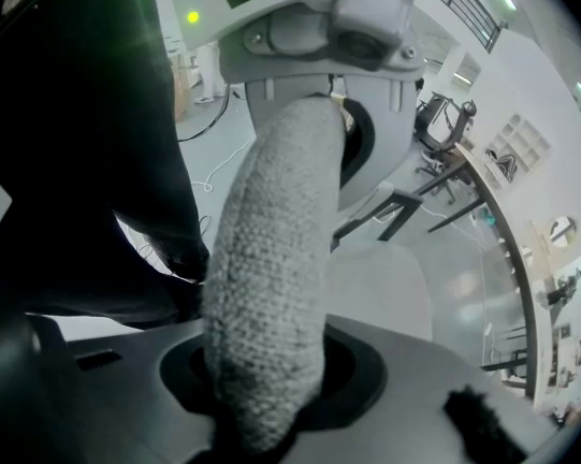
Question: Could you figure out which of the point at (x=205, y=218) and the point at (x=285, y=90) is farther away?
Answer: the point at (x=205, y=218)

Question: what depth is the point at (x=188, y=158) at
Roughly is fine. Say it as you would aloud.
Answer: one hundred twenty centimetres

Question: Now find how far the point at (x=205, y=218) is from the point at (x=381, y=132). Roughly is fine. Say it as you would aloud.
Answer: one hundred eight centimetres

Question: Of the point at (x=381, y=132) and the point at (x=197, y=170), which sits deeper in the scene?
Answer: the point at (x=197, y=170)

